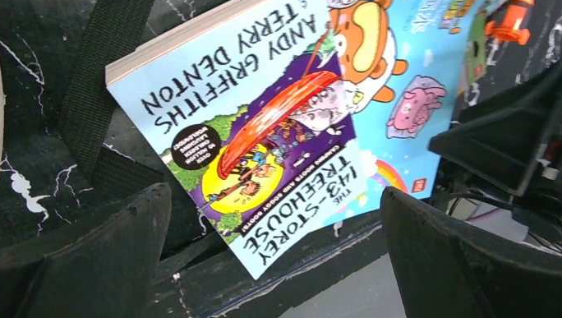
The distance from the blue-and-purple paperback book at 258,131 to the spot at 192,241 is 110 mm.
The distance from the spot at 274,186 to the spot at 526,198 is 284 mm.
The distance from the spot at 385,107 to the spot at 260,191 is 135 mm.
